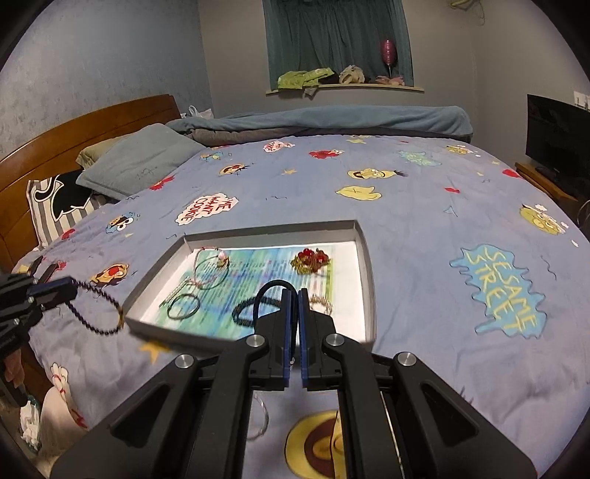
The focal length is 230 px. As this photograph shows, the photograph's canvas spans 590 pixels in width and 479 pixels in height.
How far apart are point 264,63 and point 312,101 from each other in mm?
671

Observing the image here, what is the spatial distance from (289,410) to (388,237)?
0.265 metres

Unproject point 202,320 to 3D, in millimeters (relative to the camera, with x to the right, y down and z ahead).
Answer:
(-104, 92, 240)

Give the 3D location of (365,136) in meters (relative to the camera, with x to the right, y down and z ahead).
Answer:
(0.369, -0.533, 1.017)

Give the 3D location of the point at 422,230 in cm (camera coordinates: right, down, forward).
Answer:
(20.6, -1.8, 31.8)

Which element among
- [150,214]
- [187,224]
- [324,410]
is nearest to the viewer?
[324,410]

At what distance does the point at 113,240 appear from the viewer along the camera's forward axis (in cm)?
47.4

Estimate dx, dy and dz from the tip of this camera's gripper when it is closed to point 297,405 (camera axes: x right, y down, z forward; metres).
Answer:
(0.003, 0.100, 0.023)

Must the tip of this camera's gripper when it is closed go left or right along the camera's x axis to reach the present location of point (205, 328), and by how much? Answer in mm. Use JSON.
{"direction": "left", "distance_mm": 98}

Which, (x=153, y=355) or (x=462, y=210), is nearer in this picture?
(x=153, y=355)

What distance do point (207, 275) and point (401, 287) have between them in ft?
0.856

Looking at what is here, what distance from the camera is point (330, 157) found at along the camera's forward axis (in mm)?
737

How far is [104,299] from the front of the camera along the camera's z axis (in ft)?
0.914

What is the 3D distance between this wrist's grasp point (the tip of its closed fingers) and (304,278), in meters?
0.148

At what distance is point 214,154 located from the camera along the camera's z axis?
99.0 centimetres

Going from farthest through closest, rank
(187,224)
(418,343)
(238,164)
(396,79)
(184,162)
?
1. (396,79)
2. (184,162)
3. (238,164)
4. (187,224)
5. (418,343)

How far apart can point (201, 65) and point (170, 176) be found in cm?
196.1

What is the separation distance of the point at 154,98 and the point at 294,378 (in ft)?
6.579

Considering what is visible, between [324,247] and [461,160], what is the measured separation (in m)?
0.679

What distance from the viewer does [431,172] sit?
1.709 ft

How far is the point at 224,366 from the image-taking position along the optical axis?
0.066m

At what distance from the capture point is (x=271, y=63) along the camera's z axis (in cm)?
179.6

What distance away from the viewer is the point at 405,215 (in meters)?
0.361

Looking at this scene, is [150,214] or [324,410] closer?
[324,410]

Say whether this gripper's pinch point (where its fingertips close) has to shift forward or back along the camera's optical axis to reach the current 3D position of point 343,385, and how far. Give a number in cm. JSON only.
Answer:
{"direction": "back", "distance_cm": 6.8}

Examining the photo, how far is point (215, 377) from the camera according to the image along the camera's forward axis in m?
0.061

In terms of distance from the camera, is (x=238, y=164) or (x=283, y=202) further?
(x=238, y=164)
